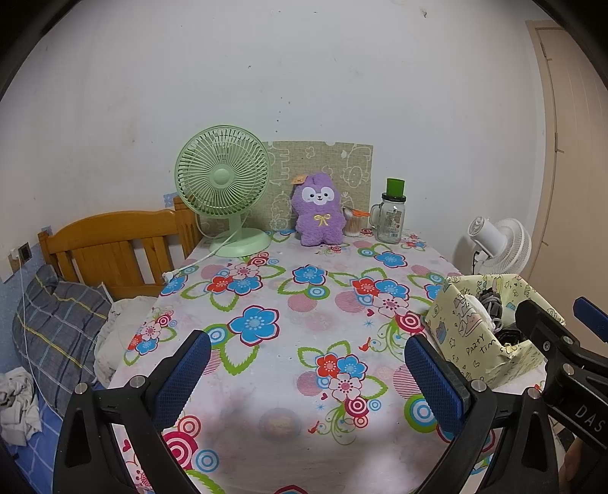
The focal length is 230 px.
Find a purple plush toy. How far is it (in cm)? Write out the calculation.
Pixel: (315, 201)
Edge pixels: (297, 213), (340, 206)
Apparent size = √((340 − 297)² + (213 − 206)²) = 44 px
Physical size ≈ 12.2 cm
Distance = focal length × physical size ÷ apparent size = 230 × 12.2 ÷ 44 = 63.8 cm
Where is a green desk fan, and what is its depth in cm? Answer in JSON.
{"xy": [222, 168], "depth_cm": 43.4}
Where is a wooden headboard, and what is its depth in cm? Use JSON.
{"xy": [114, 259], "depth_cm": 67.8}
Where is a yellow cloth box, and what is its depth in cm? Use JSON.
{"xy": [465, 340], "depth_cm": 23.5}
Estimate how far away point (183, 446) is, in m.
0.17
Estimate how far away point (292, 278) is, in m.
0.49
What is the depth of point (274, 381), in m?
0.27
